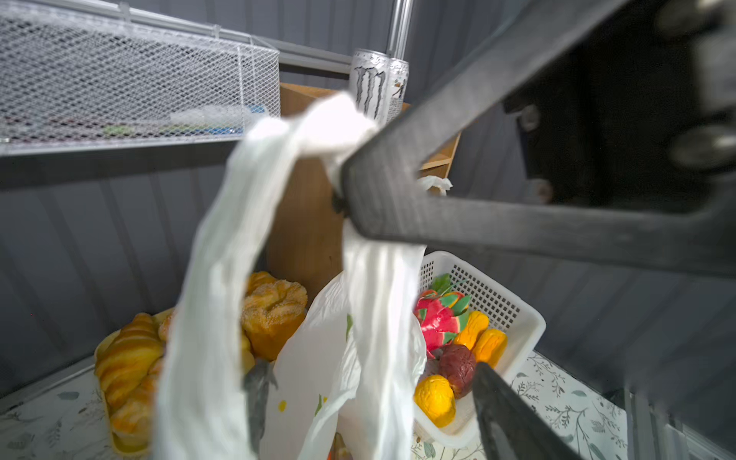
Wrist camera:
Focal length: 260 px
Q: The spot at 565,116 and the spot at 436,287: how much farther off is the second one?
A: 57.5 cm
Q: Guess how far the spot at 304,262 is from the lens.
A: 53.2 cm
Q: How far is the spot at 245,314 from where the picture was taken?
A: 44.1 cm
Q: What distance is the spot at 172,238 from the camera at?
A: 46.7 cm
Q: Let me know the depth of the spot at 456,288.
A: 62.8 cm
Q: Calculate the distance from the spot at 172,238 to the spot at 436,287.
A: 56.4 cm
